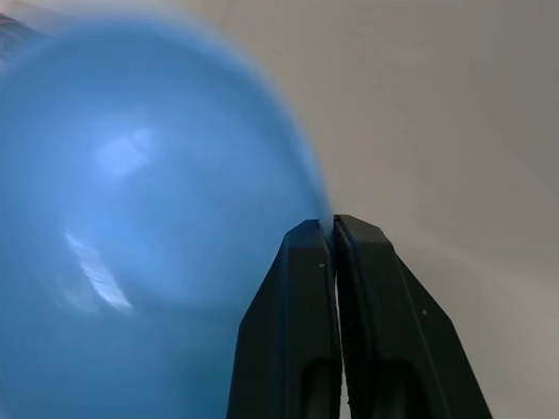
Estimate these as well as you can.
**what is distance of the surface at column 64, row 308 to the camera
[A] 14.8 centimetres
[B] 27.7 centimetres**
[A]

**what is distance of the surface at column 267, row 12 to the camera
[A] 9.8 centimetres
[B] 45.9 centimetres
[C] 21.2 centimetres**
[C]

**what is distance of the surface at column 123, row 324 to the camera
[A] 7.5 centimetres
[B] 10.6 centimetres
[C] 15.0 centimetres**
[C]

